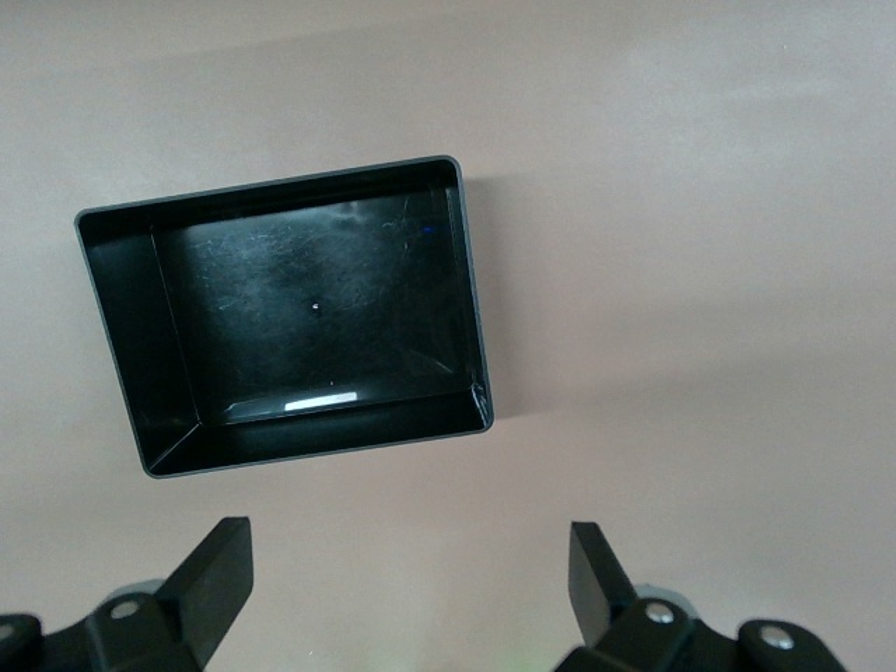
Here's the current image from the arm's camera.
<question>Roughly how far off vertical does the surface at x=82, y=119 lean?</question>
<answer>about 90 deg</answer>
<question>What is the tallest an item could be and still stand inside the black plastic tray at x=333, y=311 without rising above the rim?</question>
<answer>about 0.10 m</answer>
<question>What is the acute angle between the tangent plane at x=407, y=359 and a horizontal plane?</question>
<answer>about 0 deg</answer>
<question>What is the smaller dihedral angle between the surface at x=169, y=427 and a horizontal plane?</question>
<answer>about 88 deg</answer>
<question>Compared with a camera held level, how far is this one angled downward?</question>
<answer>about 78 deg</answer>
